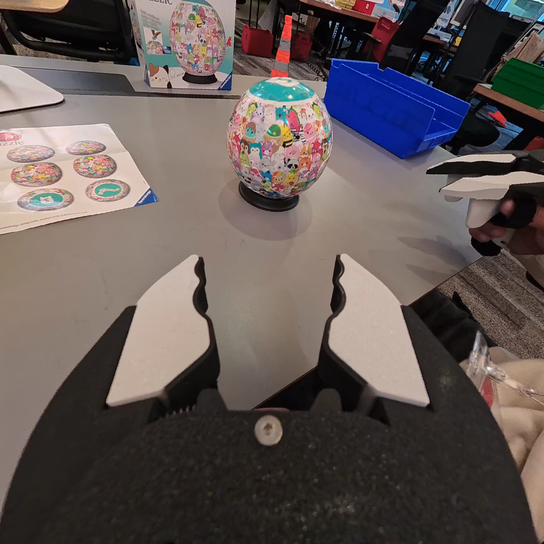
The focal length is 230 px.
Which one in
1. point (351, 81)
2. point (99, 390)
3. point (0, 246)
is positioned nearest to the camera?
point (99, 390)

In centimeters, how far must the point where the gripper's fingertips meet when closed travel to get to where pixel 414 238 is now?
29.7

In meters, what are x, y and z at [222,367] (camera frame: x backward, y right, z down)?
(-0.183, -0.040, 0.077)

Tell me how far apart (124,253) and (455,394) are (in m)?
0.26

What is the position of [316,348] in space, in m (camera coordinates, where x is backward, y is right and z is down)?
(-0.209, 0.041, 0.070)

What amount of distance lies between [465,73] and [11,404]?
262.0 centimetres

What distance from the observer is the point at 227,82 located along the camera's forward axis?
553mm

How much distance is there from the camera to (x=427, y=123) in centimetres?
45.0

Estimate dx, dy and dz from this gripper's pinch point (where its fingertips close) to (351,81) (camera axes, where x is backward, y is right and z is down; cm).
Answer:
(-37.6, 18.3, -42.4)

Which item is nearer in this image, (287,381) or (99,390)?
(99,390)

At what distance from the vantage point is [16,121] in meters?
0.32

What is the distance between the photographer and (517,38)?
2.32 m

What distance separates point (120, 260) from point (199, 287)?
0.17m

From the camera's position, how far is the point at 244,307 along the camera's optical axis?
8.62 inches

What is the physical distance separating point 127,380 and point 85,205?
0.28m

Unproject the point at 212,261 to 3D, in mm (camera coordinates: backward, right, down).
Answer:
(-245, -64, -12)

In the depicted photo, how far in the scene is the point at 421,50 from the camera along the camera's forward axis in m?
3.11

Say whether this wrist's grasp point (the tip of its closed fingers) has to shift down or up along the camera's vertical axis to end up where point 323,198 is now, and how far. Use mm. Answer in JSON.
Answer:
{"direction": "up", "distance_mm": 106}

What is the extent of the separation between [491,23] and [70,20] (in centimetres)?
250.7

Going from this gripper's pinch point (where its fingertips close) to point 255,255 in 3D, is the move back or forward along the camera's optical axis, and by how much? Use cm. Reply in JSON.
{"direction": "forward", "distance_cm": 11.8}

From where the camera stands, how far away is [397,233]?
1.121 feet

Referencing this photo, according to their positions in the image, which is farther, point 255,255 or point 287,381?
point 255,255

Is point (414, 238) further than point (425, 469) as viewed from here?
Yes

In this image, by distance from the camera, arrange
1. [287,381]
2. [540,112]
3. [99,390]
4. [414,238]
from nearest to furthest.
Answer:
[99,390] < [287,381] < [414,238] < [540,112]

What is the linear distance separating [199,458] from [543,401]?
374 millimetres

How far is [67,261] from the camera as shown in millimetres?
211

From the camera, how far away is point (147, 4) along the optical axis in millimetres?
397
